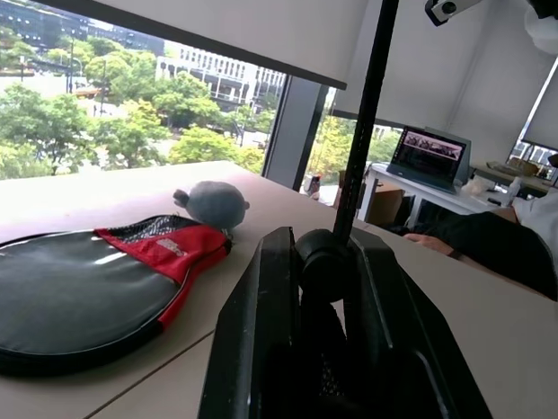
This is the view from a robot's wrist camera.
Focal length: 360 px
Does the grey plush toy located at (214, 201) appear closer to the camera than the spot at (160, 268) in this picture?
no

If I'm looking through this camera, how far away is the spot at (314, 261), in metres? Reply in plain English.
Relative to the camera, the spot at (314, 261) sits at a depth of 0.081 m.

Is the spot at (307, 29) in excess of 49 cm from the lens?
yes

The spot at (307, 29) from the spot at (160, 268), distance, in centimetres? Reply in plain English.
The distance of the spot at (307, 29) from the spot at (160, 268) is about 81.3 cm.

